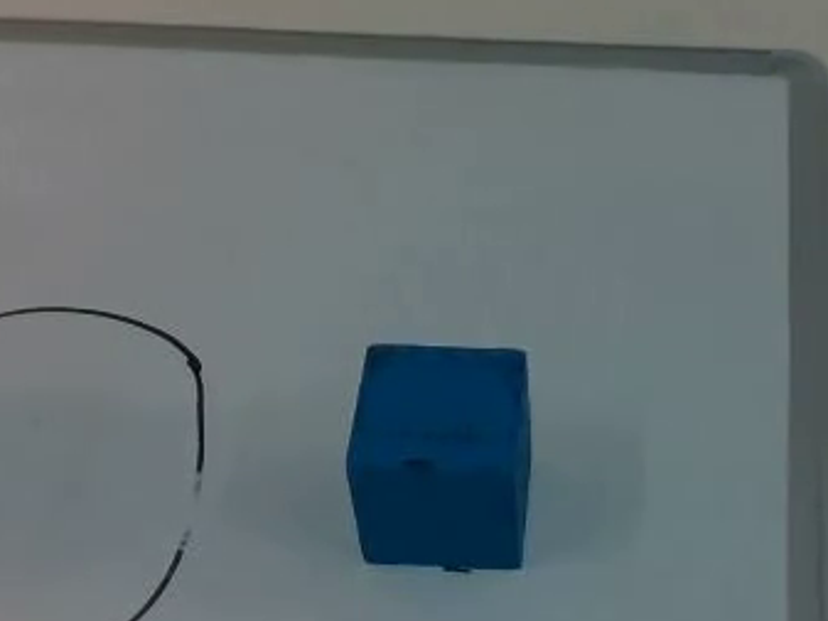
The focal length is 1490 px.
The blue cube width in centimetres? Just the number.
5.2

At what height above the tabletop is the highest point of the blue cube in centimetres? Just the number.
6.0

